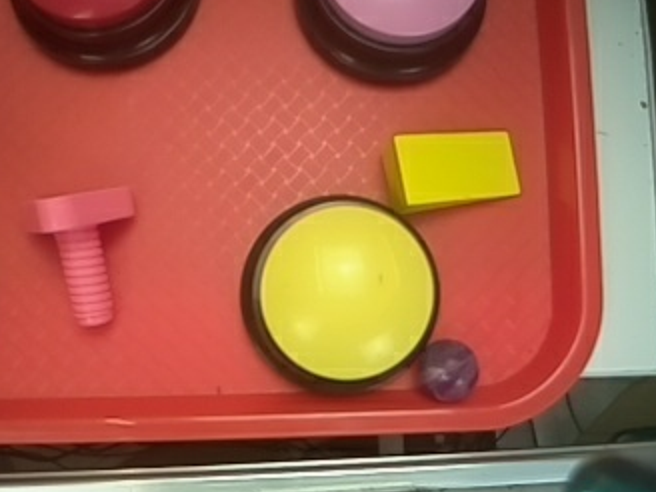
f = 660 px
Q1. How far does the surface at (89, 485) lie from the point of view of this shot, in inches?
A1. 10.5 inches

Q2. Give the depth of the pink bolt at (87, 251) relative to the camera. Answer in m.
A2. 0.276 metres

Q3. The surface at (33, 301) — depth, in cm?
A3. 28.8 centimetres

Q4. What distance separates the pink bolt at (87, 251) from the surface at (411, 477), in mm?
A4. 169 millimetres

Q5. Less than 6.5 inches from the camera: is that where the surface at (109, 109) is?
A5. no

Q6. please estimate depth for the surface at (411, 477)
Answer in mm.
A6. 278 millimetres

